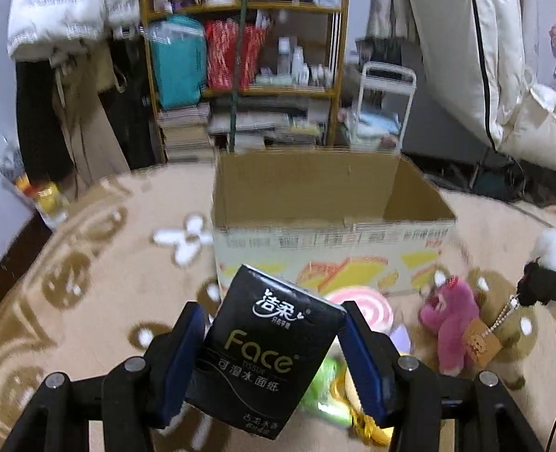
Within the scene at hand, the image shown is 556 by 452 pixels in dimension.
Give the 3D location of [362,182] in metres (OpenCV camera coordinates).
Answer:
(0.116, -0.060, 0.382)

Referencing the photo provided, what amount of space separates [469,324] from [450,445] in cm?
13.3

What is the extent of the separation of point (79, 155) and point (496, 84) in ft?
4.66

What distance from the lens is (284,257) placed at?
24.8cm

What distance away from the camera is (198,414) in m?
0.21

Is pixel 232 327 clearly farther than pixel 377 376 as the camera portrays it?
Yes

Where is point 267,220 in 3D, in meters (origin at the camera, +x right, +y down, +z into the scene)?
(-0.015, -0.008, 0.401)

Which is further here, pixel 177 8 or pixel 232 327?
pixel 177 8

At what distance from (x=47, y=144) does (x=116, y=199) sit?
616 mm

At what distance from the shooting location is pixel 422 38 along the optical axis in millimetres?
834

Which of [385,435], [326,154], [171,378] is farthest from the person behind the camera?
[326,154]

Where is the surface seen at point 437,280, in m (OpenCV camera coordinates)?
(0.215, 0.072, 0.341)

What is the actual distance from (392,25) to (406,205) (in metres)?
0.99

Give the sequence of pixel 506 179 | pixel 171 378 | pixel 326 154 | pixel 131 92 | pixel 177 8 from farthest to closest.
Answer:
pixel 506 179
pixel 131 92
pixel 177 8
pixel 326 154
pixel 171 378

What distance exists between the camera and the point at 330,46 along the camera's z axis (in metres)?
1.04

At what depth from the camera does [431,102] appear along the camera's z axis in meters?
1.23

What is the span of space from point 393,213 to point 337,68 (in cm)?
74.6

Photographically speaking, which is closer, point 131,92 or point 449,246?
point 449,246

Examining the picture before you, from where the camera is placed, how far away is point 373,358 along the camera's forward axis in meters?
0.08

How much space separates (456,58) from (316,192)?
0.75m

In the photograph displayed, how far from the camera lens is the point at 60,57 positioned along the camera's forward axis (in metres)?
0.59

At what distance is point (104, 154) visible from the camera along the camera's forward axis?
936mm

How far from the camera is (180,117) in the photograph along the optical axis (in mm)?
965
